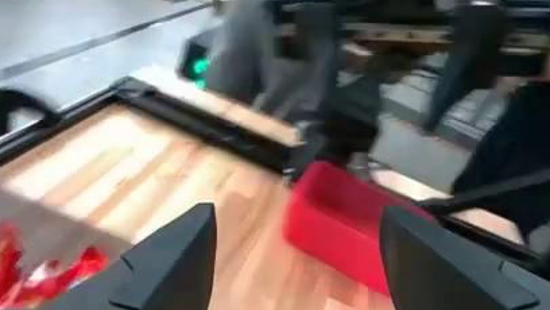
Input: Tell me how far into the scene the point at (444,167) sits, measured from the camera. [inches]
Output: Approx. 123.7 in.
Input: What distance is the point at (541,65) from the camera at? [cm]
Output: Approx. 25.9 cm.
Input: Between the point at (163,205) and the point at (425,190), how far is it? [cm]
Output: Approx. 48.2 cm.
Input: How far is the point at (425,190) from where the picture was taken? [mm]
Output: Approx. 797 mm.
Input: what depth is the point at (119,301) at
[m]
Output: Approx. 0.060 m.
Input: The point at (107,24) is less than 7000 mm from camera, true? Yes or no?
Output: Yes.
